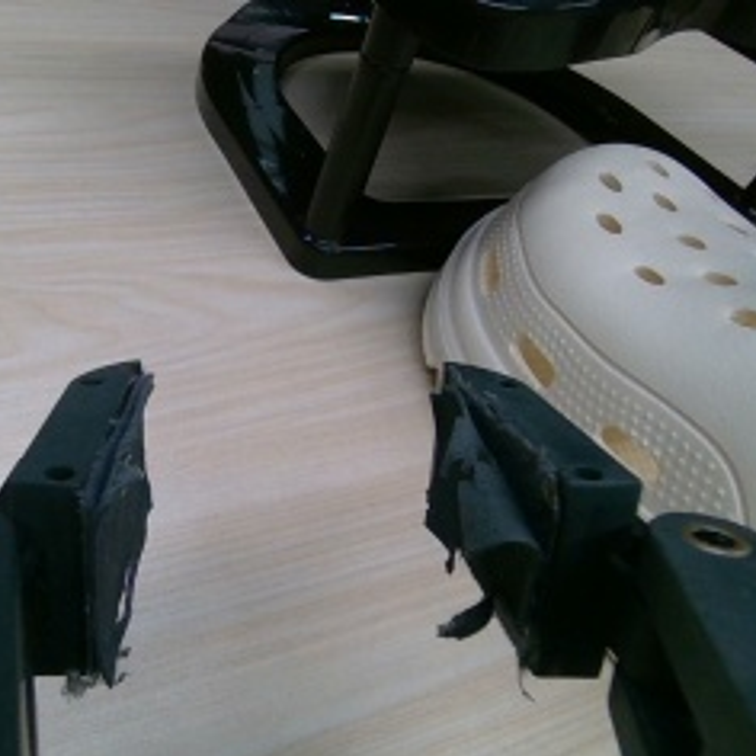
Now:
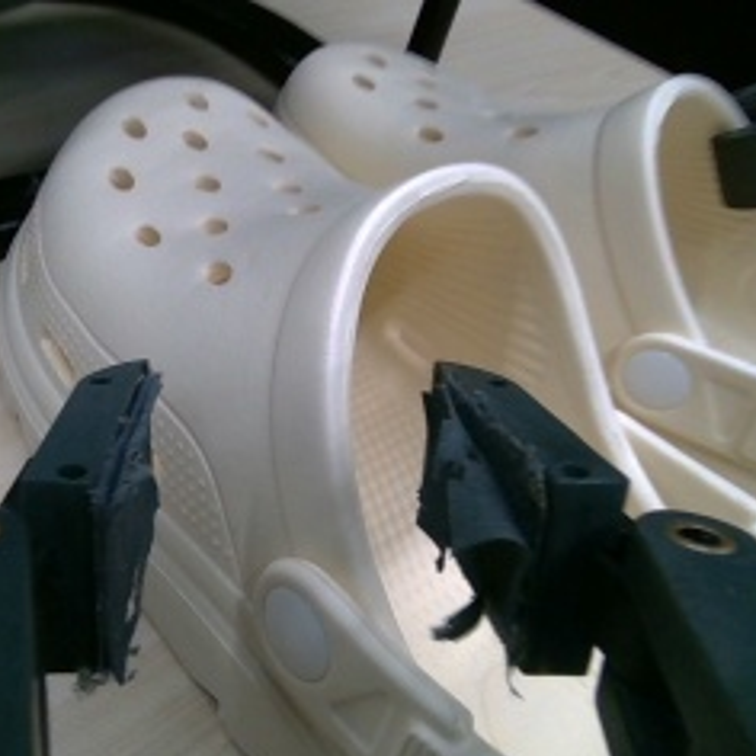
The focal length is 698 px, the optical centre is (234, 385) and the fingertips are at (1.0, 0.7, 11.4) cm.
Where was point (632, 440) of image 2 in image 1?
out of view
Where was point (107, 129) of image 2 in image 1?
[585, 179]
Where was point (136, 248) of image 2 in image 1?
[640, 284]
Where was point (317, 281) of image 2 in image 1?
out of view
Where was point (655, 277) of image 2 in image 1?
out of view
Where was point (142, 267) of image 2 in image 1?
[652, 301]
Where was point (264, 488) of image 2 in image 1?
out of view
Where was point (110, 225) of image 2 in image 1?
[608, 261]
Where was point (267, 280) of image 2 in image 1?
out of view
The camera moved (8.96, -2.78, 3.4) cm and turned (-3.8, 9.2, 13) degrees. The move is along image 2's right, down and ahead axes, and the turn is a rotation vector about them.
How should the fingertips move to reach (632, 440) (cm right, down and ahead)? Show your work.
Same point in image 1: out of view, so can't triangulate
Depth ≈ 17.3 cm
Right of the camera = (x - centre x) × depth / focal length = (632 - 234) × 17.3 / 698 = 9.9 cm
Down from the camera = (y - centre y) × depth / focal length = (440 - 385) × 17.3 / 698 = 1.4 cm
From the fingertips = (right, down, depth) - fingertips = (9.9, 1.4, 17.3) - (1.0, 0.7, 11.4) = (8.9, 0.7, 5.9) cm
Between the fingers? no
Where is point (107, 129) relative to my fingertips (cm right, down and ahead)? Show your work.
Same point in image 1: (585, 179)
Lens distortion: small
With the camera's turn undone = (585, 179) rotated by (3.8, -9.2, -13) degrees = (405, 82)
Shift in x = 405 - 107 = 298 px
Pixels from centre = 405 - 234 = 171 px
Depth = (focal length × move right - pixels from centre × move ahead) / shift = (698 × 8.96 - 171 × 3.4) / 298 = (6254.08 - 581.4) / 298 = 5672.68 / 298 = 19.0 cm
Right of the camera = (x - centre x) × depth / focal length = (107 - 234) × 19.0 / 698 = -3.5 cm
Down from the camera = (y - centre y) × depth / focal length = (129 - 385) × 19.0 / 698 = -7.0 cm
From the fingertips = (right, down, depth) - fingertips = (-3.5, -7.0, 19.0) - (1.0, 0.7, 11.4) = (-4.5, -7.7, 7.6) cm
Between the fingers? no
